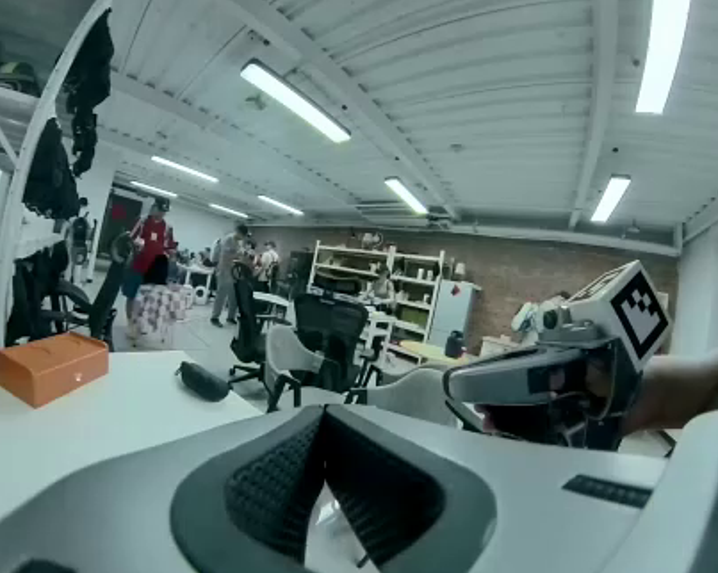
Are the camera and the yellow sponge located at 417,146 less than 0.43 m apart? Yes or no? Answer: Yellow sponge not found
Please identify which of the surface at 300,374 and the surface at 490,164 is nearest the camera. Answer: surface at 300,374
Range to the case located at 203,379? Give it in m. Answer: 0.60
